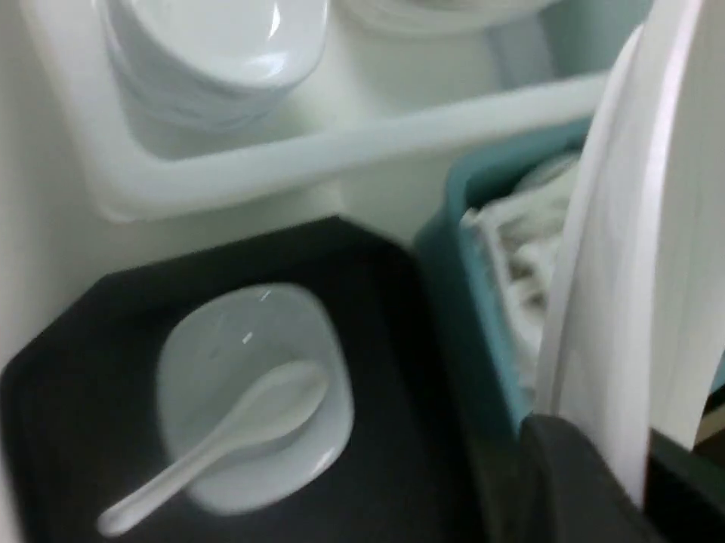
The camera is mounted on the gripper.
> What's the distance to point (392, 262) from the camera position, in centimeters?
53.5 centimeters
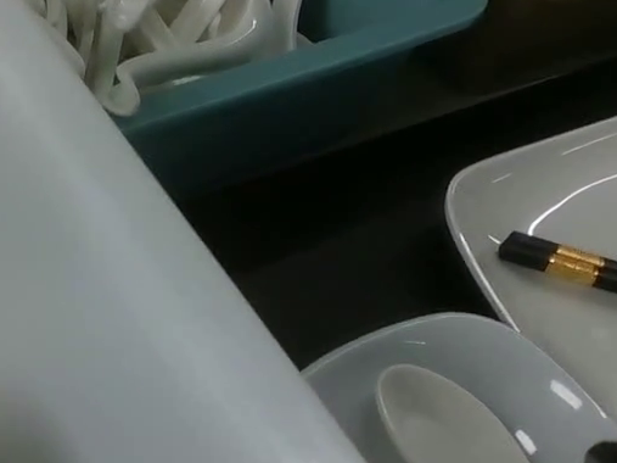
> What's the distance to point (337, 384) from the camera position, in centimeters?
39.1 centimeters
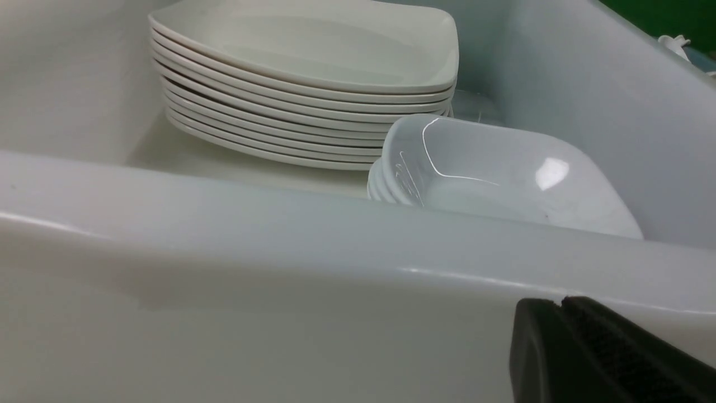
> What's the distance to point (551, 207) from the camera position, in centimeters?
28.4 centimeters
